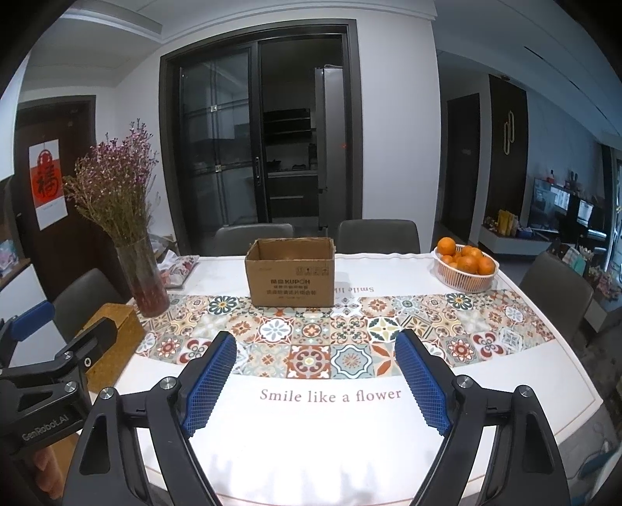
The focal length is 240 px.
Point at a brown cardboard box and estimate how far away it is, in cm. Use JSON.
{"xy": [292, 273], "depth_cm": 61.0}
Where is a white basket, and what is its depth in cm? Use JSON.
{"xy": [469, 283], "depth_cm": 65.8}
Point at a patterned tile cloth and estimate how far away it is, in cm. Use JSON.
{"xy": [348, 339], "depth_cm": 54.9}
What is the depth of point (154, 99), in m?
1.26
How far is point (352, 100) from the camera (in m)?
1.32
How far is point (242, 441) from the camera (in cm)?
32.6
